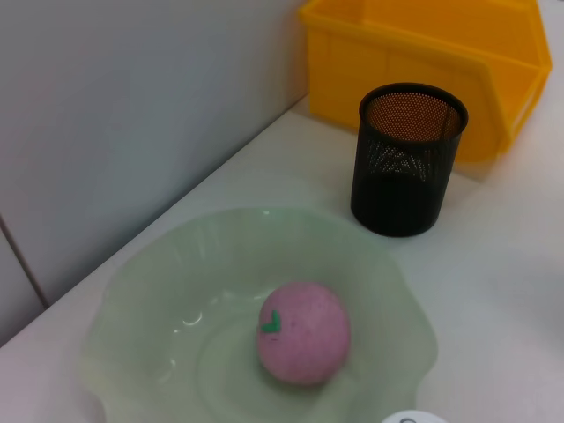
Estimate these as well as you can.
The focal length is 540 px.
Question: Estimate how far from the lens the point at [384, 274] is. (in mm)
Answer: The point at [384, 274] appears at a camera distance of 379 millimetres.

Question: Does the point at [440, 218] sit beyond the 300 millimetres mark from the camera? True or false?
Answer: True

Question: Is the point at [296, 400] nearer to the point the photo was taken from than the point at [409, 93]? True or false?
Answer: True

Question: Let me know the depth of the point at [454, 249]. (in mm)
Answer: The estimated depth of the point at [454, 249] from the camera is 455 millimetres.

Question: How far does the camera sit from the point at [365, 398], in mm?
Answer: The point at [365, 398] is at a depth of 361 millimetres.

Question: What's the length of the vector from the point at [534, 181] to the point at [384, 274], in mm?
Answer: The point at [384, 274] lies at a distance from the point at [534, 181] of about 226 millimetres.

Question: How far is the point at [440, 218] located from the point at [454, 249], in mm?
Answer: The 3D distance between the point at [440, 218] and the point at [454, 249] comes to 36 millimetres.

